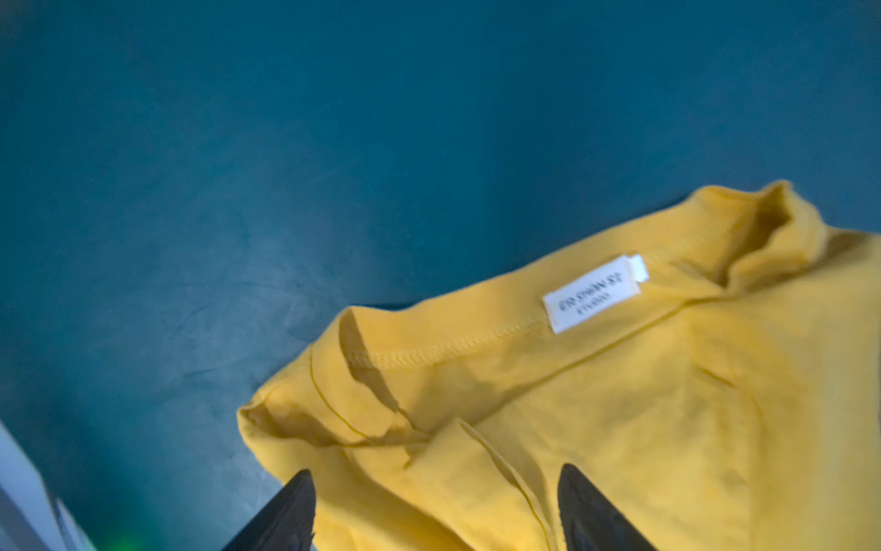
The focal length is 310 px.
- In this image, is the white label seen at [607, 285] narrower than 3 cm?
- Yes
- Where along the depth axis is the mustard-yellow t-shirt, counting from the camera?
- The camera's distance to the mustard-yellow t-shirt comes out to 13.4 cm.
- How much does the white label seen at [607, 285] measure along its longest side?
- At its longest, the white label seen at [607, 285] measures roughly 4.6 cm.
